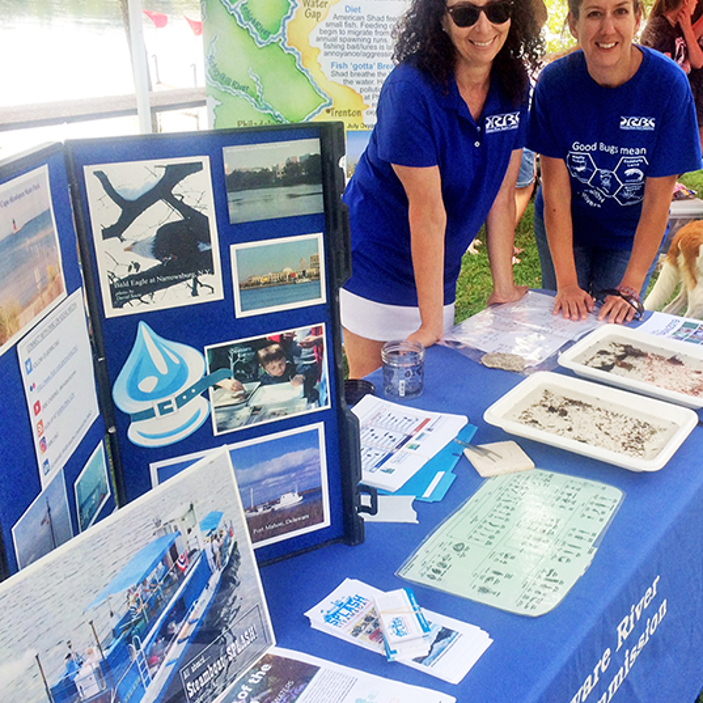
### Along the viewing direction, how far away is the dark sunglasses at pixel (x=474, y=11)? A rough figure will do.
~2.5 m

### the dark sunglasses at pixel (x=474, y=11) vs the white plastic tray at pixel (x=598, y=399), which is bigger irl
the white plastic tray

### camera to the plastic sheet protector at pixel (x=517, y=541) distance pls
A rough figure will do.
~1.9 m

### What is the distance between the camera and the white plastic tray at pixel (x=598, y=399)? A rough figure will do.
~2.4 m

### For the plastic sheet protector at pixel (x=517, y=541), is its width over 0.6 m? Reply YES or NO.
NO

